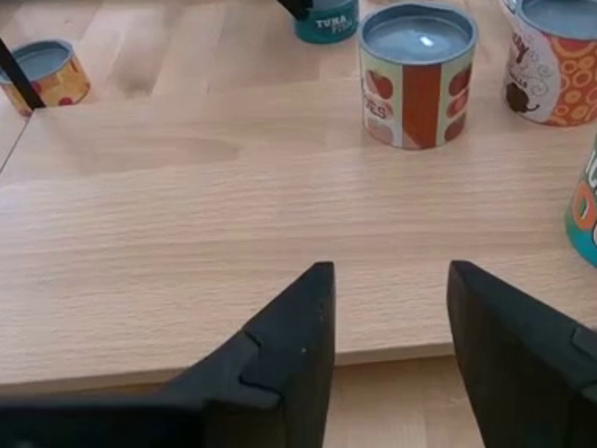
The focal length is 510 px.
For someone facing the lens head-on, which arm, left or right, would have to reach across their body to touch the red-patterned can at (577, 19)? right
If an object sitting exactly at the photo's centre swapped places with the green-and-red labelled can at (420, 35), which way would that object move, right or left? right
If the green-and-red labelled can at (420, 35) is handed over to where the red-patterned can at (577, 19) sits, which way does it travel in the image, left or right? right
